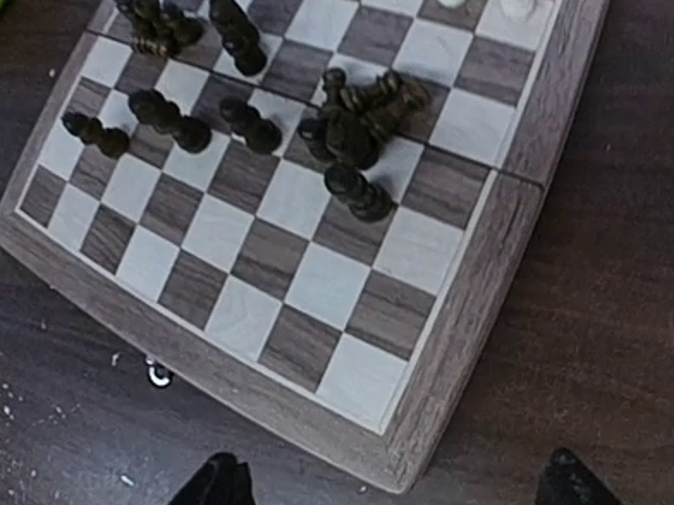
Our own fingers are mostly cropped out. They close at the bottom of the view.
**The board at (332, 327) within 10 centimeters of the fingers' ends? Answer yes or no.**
no

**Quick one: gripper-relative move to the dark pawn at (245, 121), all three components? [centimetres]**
left by 6.1 centimeters, up by 0.7 centimeters, forward by 17.1 centimeters

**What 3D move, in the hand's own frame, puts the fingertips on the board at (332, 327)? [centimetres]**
left by 2.3 centimeters, down by 7.1 centimeters, forward by 13.2 centimeters

